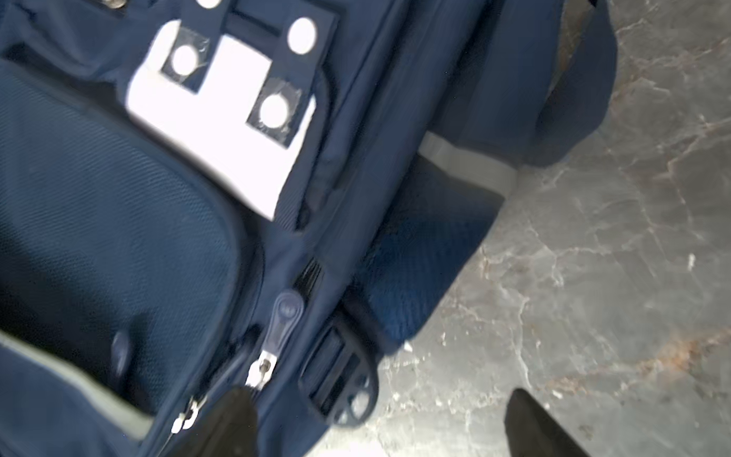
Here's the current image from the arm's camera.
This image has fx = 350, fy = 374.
Depth reading at the spot at <633, 222> (inches)? Round it. Reply in plain English. From where the picture was taken, the spot at <633, 222> is about 6 inches away.
What is the depth value of the spot at <636, 150> (inches)? Round it. Reply in plain English. The spot at <636, 150> sits 6 inches from the camera.
How far does the camera sit from the spot at <65, 210> (inches)? Round it. Reply in plain English. From the look of it, the spot at <65, 210> is 8 inches from the camera.
How far apart are the spot at <673, 227> and the spot at <65, 210> in real space, point to point (inches)? Round it. Reply in plain English. A string stretched from the spot at <673, 227> to the spot at <65, 210> would measure 12 inches.
Which is at less depth: the spot at <673, 298> or the spot at <83, 394>? Reply in plain English. In this photo, of the spot at <673, 298> and the spot at <83, 394>, the one closer to the camera is the spot at <673, 298>.
Work out which of the spot at <160, 65> and the spot at <673, 227> is closer to the camera. Reply in plain English. Checking the spot at <160, 65> against the spot at <673, 227>, the one with less depth is the spot at <673, 227>.
